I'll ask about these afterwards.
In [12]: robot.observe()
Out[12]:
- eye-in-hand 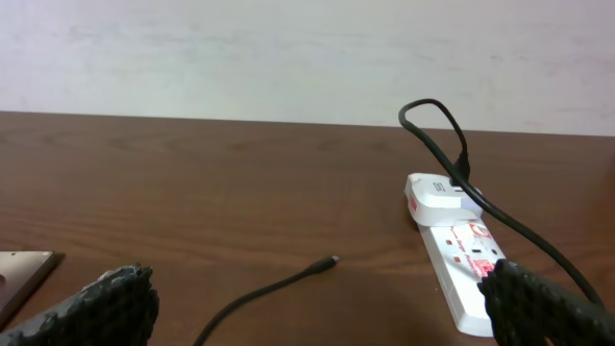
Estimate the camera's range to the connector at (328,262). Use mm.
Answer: From where the picture was taken, the connector at (328,262) is about 316 millimeters away.
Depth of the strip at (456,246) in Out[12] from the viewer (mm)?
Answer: Looking through the camera, the strip at (456,246) in Out[12] is about 304 millimeters away.
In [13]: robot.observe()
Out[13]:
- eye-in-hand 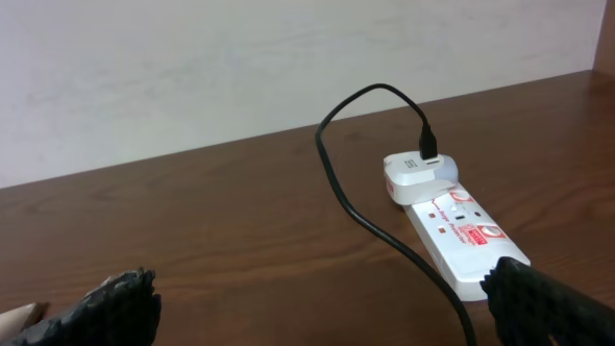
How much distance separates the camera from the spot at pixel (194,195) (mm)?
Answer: From where the picture was taken, the spot at pixel (194,195) is about 482 millimeters away.
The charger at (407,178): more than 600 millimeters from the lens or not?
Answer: no
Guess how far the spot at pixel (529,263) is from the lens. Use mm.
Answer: The spot at pixel (529,263) has a depth from the camera of 262 millimeters.
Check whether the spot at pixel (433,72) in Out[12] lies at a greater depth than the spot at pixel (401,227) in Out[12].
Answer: yes
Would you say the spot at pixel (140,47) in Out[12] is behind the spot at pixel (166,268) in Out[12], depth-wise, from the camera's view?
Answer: yes
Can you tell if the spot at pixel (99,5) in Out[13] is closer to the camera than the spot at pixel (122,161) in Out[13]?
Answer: yes
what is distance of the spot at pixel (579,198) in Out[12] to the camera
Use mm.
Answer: Along the camera's viewing axis, the spot at pixel (579,198) in Out[12] is 417 millimeters out.
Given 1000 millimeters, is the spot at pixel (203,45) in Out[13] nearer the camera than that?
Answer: yes
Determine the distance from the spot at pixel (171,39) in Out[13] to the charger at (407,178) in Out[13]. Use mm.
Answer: The straight-line distance between the spot at pixel (171,39) in Out[13] and the charger at (407,178) in Out[13] is 429 millimeters.
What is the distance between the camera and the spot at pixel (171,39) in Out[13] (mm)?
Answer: Relative to the camera, the spot at pixel (171,39) in Out[13] sits at a depth of 531 millimeters.
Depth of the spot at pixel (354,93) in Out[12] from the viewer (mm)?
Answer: The spot at pixel (354,93) in Out[12] is at a depth of 578 millimeters.
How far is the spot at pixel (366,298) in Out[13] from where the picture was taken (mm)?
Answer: Looking through the camera, the spot at pixel (366,298) in Out[13] is about 284 millimeters away.
